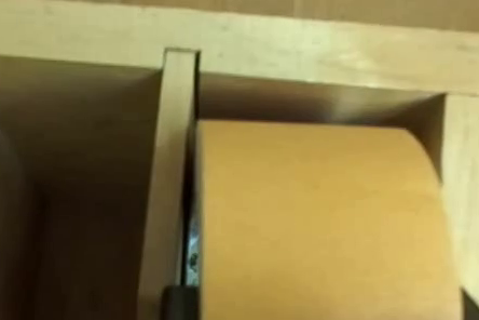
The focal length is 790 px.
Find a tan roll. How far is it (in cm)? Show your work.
Pixel: (331, 305)
Edge pixels: (201, 314), (461, 314)
Apparent span = 461 - 201 = 260 px
Real span ≈ 4.9 cm
Depth = focal length × real span / apparent span = 790 × 4.9 / 260 = 14.9 cm
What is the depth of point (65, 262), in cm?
33.1
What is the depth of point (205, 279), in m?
0.15
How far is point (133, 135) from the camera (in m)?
0.25
